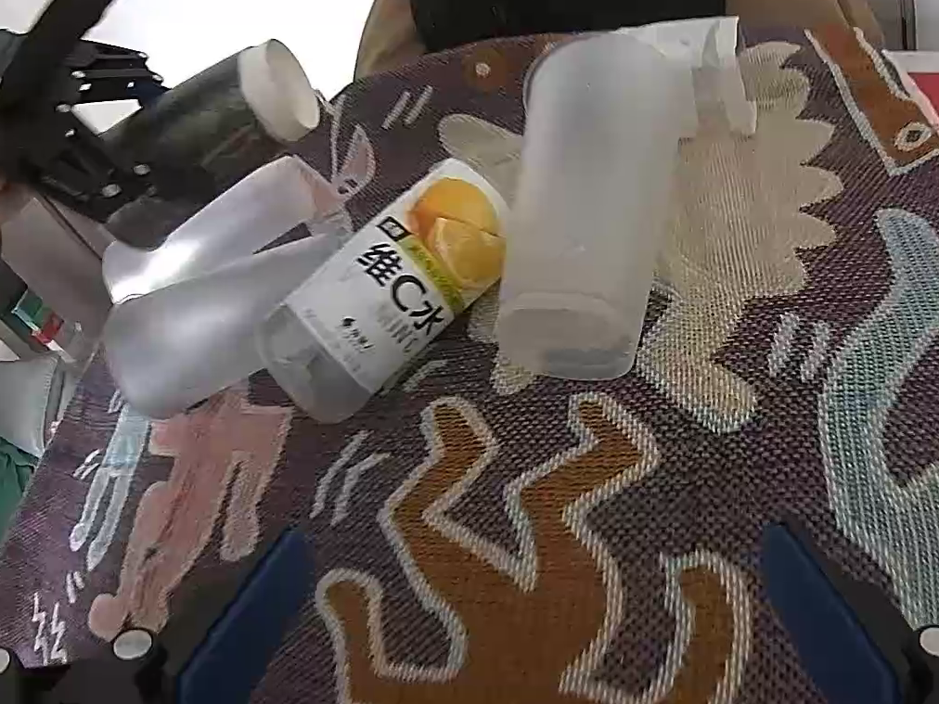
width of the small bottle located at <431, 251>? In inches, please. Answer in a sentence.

The breadth of the small bottle located at <431, 251> is about 2.3 inches.

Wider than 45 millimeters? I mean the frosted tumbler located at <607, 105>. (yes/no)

Yes

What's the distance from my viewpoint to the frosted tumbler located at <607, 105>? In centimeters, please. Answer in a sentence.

Measured from the camera, the frosted tumbler located at <607, 105> is 23.7 centimeters away.

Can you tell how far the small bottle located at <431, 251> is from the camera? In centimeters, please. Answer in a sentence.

The small bottle located at <431, 251> sits 23.9 centimeters from the camera.

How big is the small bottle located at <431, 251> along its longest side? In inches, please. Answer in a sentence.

A ruler laid along the small bottle located at <431, 251> would read about 5.1 inches.

